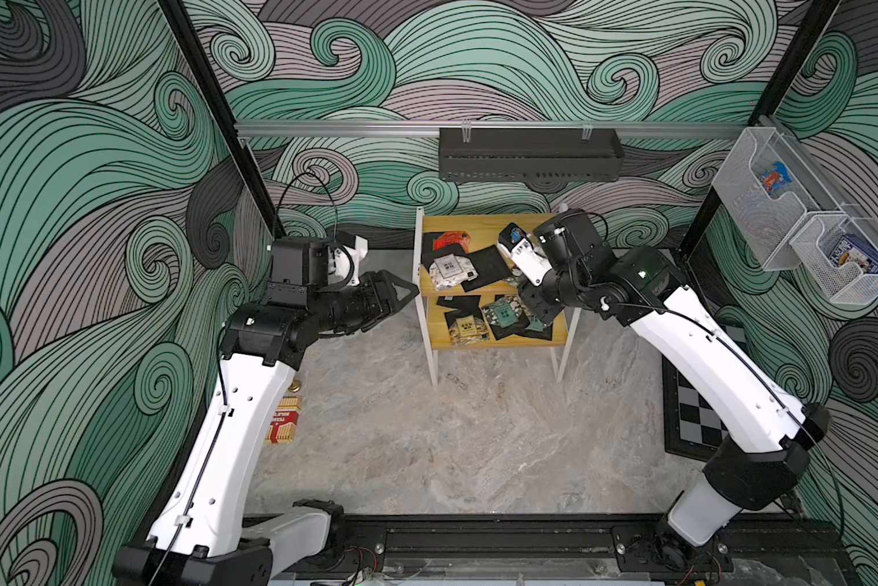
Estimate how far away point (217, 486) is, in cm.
38.4
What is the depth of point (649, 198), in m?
1.154
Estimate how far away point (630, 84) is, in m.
0.915
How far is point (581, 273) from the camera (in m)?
0.513
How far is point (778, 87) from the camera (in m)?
0.887
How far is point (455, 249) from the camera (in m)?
0.769
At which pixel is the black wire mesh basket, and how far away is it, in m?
(472, 154), 0.971 m
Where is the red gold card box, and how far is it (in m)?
(283, 417), 0.891 m
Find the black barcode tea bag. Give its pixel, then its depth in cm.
(464, 308), 90.1 cm
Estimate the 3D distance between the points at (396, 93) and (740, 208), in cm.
79.2
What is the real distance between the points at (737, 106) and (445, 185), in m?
0.708
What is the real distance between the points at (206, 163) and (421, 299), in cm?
59.9
